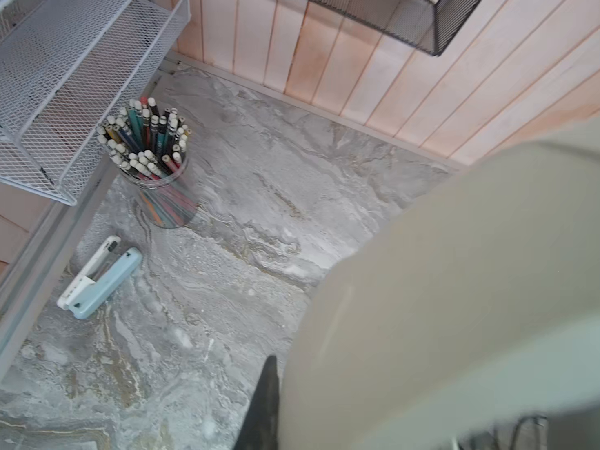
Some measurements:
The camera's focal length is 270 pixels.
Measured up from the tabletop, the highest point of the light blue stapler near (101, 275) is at 30 mm.
